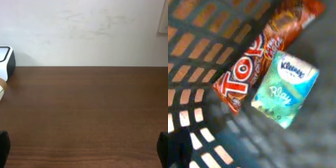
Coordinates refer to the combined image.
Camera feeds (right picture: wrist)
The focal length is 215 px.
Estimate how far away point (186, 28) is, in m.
0.193
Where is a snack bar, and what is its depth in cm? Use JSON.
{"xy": [263, 47], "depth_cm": 25.5}
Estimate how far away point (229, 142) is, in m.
0.275
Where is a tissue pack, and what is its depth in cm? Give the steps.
Pixel: (285, 89)
Opposite edges: (268, 117), (300, 59)
Apparent size = sqrt((300 - 268)^2 + (117 - 59)^2) = 66 px
Real size ≈ 7.5 cm
Depth = focal length * real size / apparent size = 215 * 7.5 / 66 = 24.4 cm
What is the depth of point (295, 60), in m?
0.239
